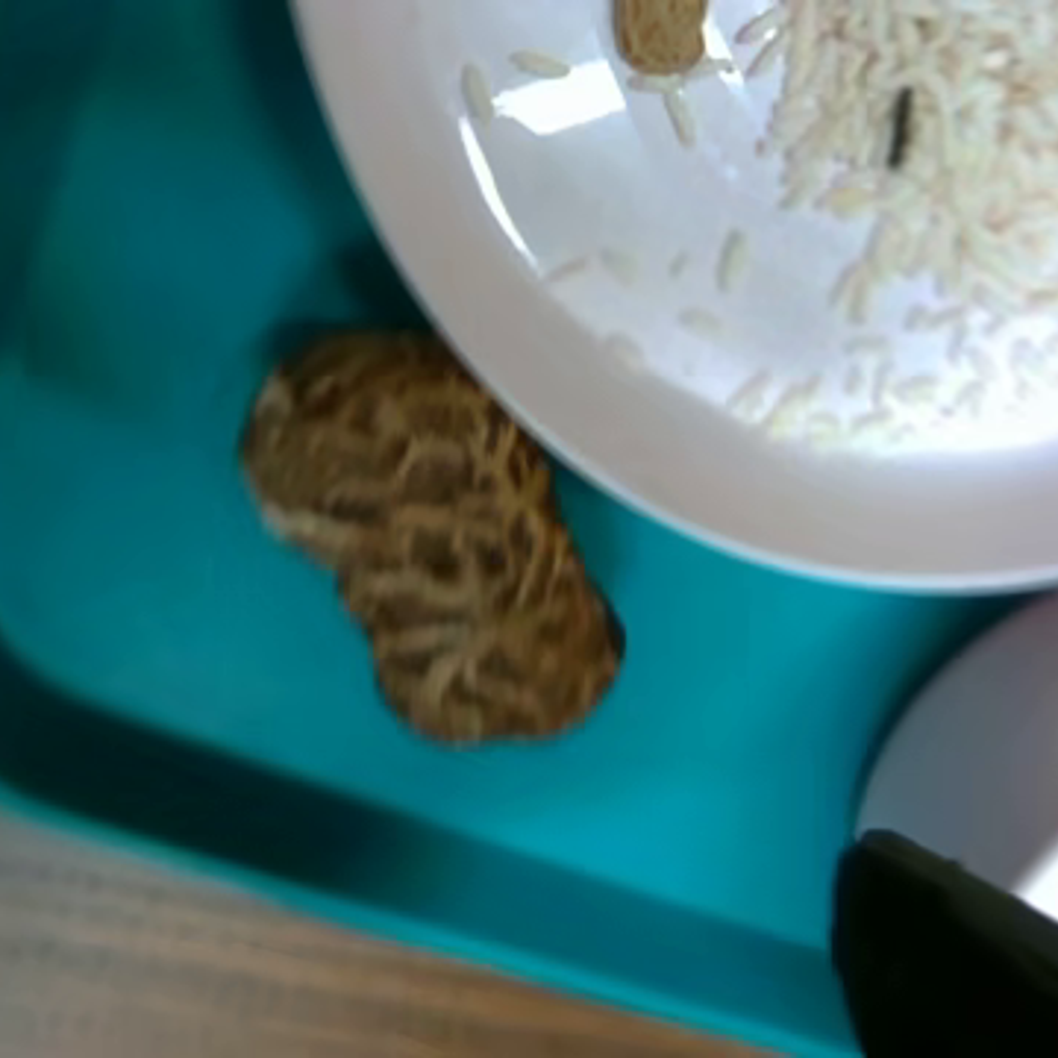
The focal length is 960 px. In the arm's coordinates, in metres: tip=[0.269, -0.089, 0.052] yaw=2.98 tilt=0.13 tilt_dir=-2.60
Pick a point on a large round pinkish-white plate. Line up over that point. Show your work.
Large round pinkish-white plate: pixel (633, 354)
Spot straight below the gripper: (364, 667)
Error right in the picture ≈ 0.039 m
Error up in the picture ≈ 0.041 m
Picture right, in the arm's axes = (cos(yaw), sin(yaw)) = (cos(2.98), sin(2.98)) = (-0.987, 0.161)
Picture up, in the arm's axes = (-sin(yaw), cos(yaw)) = (-0.161, -0.987)
Move = error right * picture right + error up * picture up = 0.039 * (-0.987, 0.161) + 0.041 * (-0.161, -0.987) = (-0.045, -0.034) m
Target = tip + move = (0.269, -0.089) + (-0.045, -0.034) = (0.224, -0.123) m
Length of the move = sqrt((-0.045)^2 + (-0.034)^2) = 0.056 m
Already lined up (within 0.02 m)? 0.056 >= 0.02, so no
